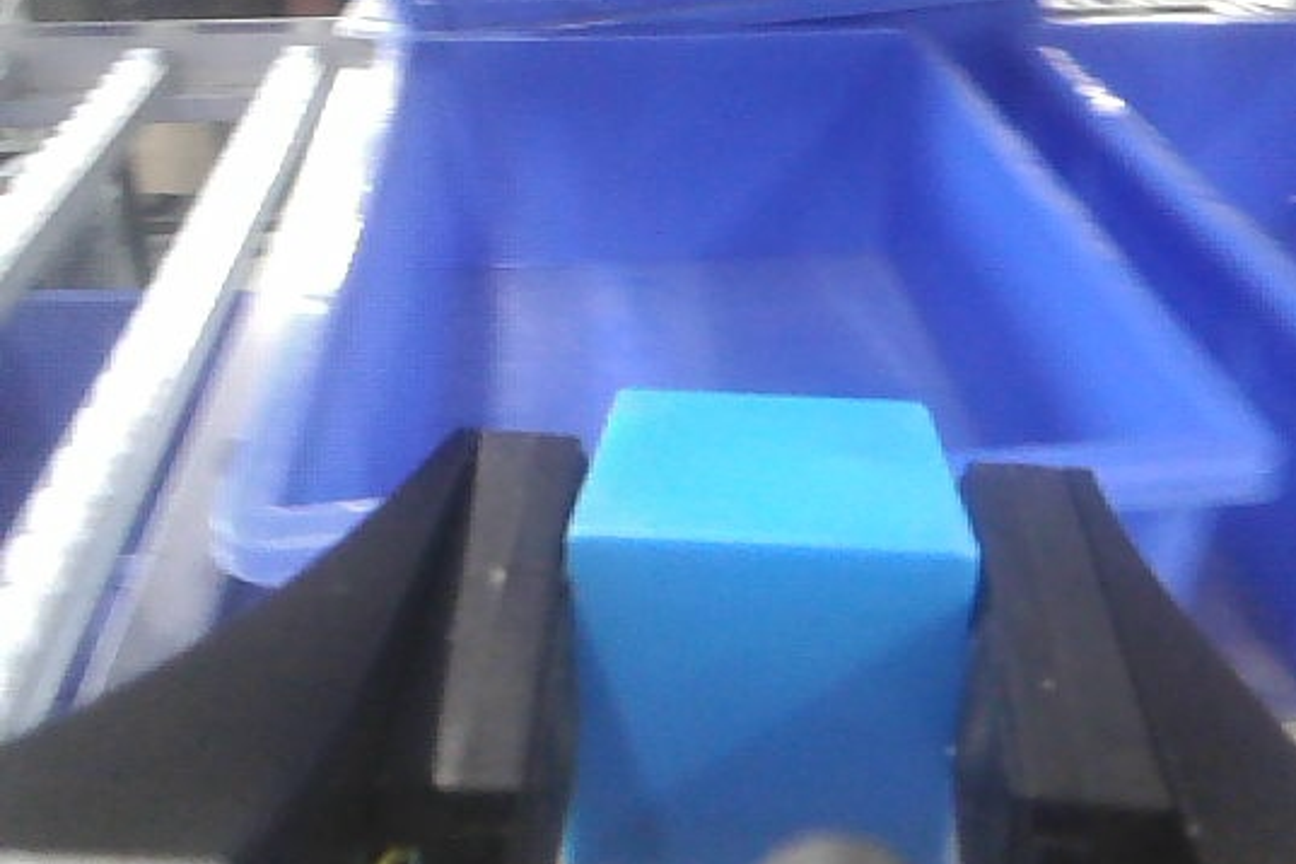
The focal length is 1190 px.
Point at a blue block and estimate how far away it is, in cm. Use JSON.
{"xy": [775, 549], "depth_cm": 10.0}
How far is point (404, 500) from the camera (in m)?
0.102
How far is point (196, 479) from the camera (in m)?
0.565
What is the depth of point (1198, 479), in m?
0.430
